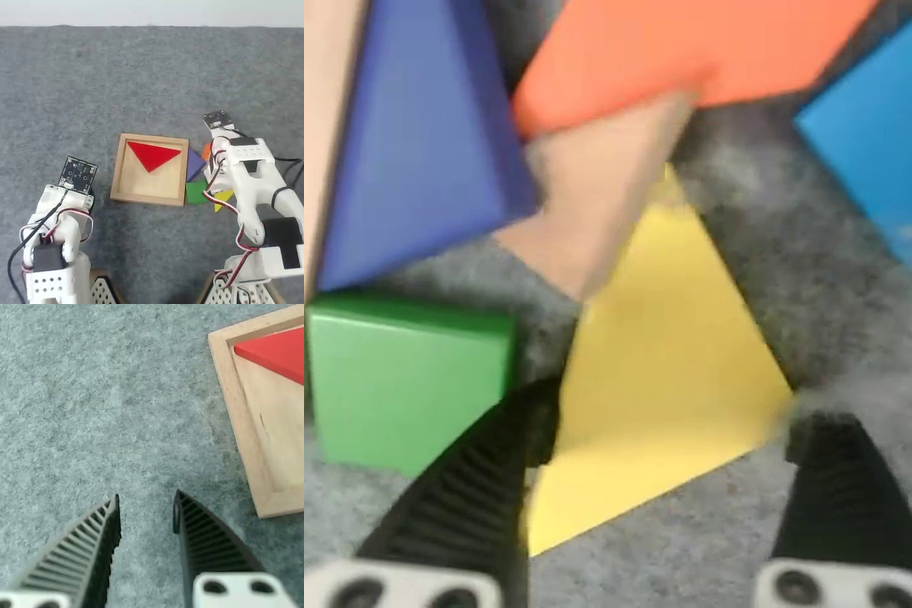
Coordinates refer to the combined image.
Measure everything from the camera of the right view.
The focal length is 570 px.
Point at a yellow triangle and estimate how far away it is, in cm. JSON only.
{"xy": [664, 368], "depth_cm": 10.8}
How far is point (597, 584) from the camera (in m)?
0.15
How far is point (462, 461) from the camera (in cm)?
9.5
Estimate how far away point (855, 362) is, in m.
0.12
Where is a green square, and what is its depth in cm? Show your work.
Position in the image: (406, 381)
Edges: (309, 369), (496, 402)
Size in pixels = √((496 − 309)² + (402 − 369)²) = 190 px
Real size ≈ 3.5 cm
Distance from the camera = focal length × real size ÷ size in pixels = 570 × 3.5 ÷ 190 = 10.5 cm
